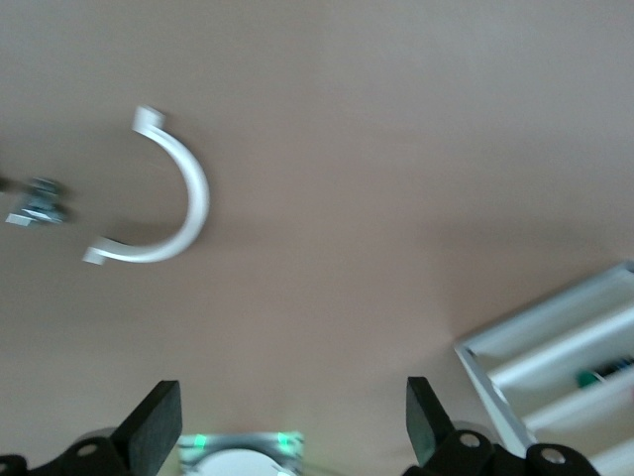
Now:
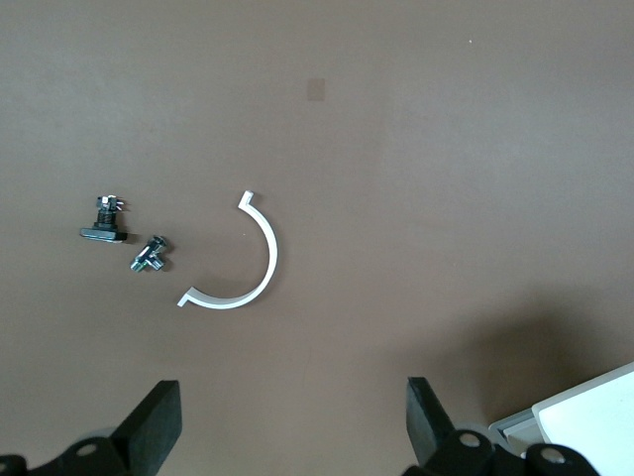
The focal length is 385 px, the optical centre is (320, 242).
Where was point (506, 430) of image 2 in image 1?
[475, 346]
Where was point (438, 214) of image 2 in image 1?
[399, 120]
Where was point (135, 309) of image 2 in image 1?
[38, 272]
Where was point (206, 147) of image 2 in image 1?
[76, 47]
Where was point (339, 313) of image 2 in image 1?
[289, 250]
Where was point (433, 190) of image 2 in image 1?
[392, 89]
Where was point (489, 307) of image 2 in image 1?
[459, 226]
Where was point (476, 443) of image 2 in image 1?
on the gripper
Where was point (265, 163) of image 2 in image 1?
[167, 66]
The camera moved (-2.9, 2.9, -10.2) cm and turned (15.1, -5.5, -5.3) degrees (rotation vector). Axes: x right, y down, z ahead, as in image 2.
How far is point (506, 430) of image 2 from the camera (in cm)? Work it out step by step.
Same point in image 1: (475, 346)
Lens distortion: small
Corrected for the turn = (475, 346) rotated by (-15.1, 5.5, 5.3) degrees = (526, 494)
Disparity in y = 494 − 430 = 64 px
Pixels from centre = 494 − 242 = 252 px
Depth = (focal length × move down − pixels from centre × move ahead) / disparity = (385 × 2.9 − 252 × (-10.2)) / 64 = (1116.5 − (-2570.4)) / 64 = 3686.9 / 64 = 57.6 cm
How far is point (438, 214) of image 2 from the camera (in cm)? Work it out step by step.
Same point in image 1: (399, 120)
Lens distortion: small
Corrected for the turn = (399, 120) rotated by (-15.1, 5.5, 5.3) degrees = (440, 233)
Disparity in y = 233 − 214 = 19 px
Pixels from centre = 233 − 242 = -9 px
Depth = (focal length × move down − pixels from centre × move ahead) / disparity = (385 × 2.9 − (-9) × (-10.2)) / 19 = (1116.5 − 91.8) / 19 = 1024.7 / 19 = 53.9 cm
